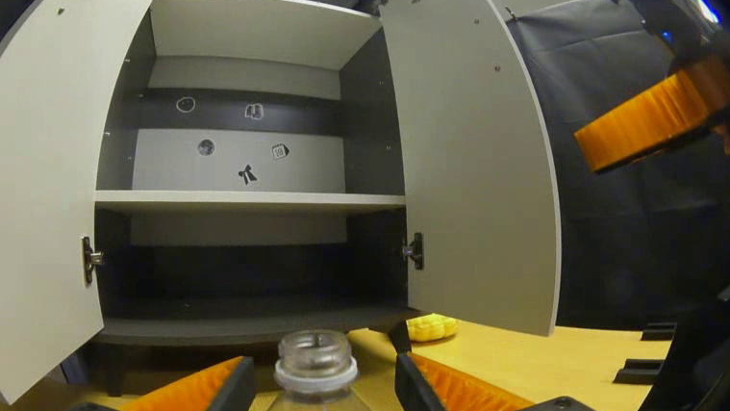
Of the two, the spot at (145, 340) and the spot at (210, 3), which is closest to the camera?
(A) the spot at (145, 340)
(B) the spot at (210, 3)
A

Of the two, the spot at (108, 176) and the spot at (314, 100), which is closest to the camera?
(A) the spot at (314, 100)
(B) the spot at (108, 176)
B

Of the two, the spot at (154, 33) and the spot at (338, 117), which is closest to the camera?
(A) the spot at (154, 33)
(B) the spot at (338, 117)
A

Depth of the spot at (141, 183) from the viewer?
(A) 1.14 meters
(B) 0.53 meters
B

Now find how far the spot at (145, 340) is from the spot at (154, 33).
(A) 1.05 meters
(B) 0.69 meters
B

